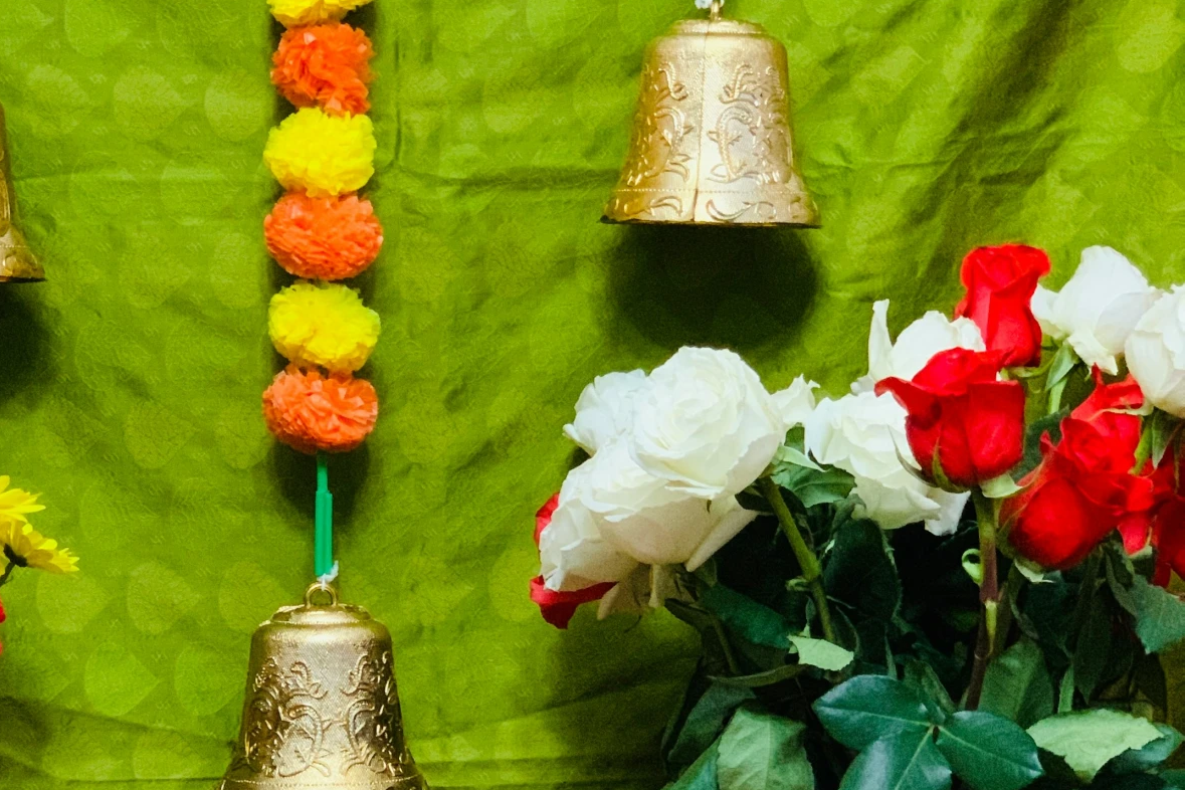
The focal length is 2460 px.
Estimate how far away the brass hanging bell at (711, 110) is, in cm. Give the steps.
Edges: (603, 214), (818, 214)
Real size ≈ 14.9 cm
Size in the image = 818 − 603 = 215 px
Depth = focal length × real size / size in the image = 2460 × 14.9 / 215 = 170.5 cm
